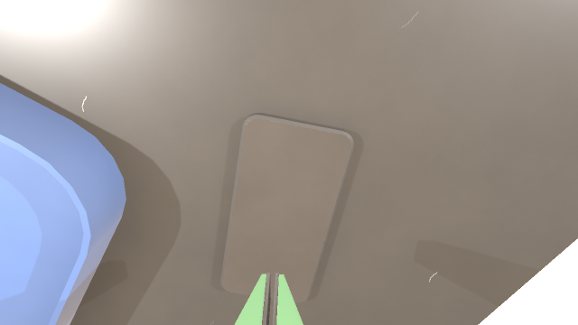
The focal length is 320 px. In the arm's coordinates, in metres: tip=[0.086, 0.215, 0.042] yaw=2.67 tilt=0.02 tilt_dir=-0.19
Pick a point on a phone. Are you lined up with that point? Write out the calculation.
Phone: at (283, 201)
Spot straight below the gripper: (280, 201)
Offset right in the picture ≈ 0.001 m
Offset up in the picture ≈ 0.000 m
Picture right, in the arm's axes = (cos(yaw), sin(yaw)) = (cos(2.67), sin(2.67)) = (-0.891, 0.454)
Picture up, in the arm's axes = (-sin(yaw), cos(yaw)) = (-0.454, -0.891)
Move = offset right × picture right + offset up × picture up = 0.001 × (-0.891, 0.454) + 0.000 × (-0.454, -0.891) = (-0.001, 0.000) m
Target = tip + move = (0.086, 0.215) + (-0.001, 0.000) = (0.085, 0.215) m
Distance to move = √((-0.001)² + 0.000²) = 0.001 m
Lined up (within 0.02 m)? 0.001 < 0.02, so yes
